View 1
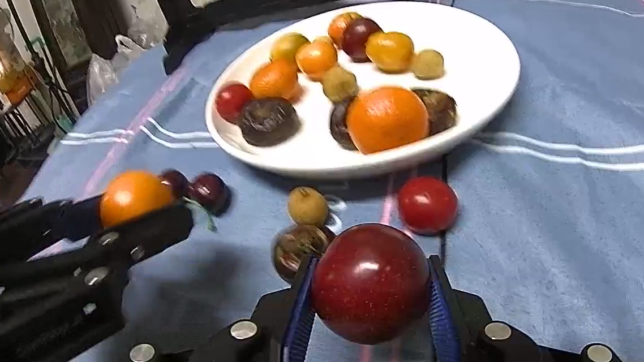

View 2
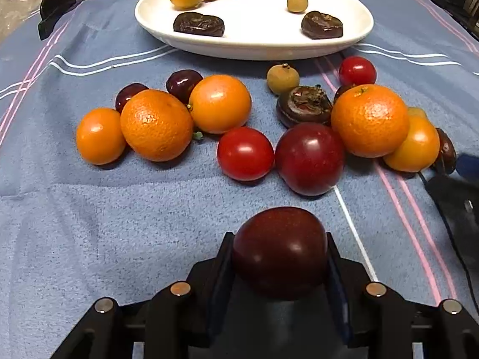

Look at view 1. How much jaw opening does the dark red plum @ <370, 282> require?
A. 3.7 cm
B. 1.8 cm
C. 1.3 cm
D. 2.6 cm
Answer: A
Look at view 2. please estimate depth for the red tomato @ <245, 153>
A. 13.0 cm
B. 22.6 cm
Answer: A
